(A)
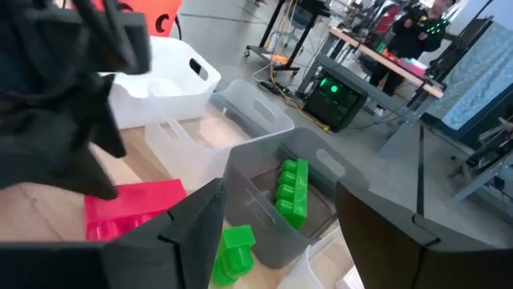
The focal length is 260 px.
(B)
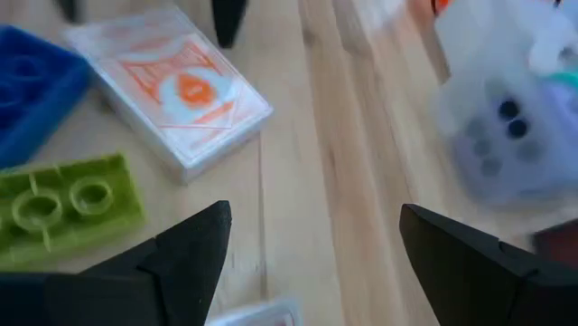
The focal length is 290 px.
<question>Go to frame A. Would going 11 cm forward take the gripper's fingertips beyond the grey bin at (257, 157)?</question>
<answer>nope</answer>
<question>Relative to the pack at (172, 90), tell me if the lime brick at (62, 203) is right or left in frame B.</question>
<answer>left</answer>
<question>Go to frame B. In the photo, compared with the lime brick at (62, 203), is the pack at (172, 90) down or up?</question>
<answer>up</answer>
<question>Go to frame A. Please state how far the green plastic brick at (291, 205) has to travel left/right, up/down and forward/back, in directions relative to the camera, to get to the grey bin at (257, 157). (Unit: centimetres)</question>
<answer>4.5 to the left, 6.1 up and 3.4 forward</answer>
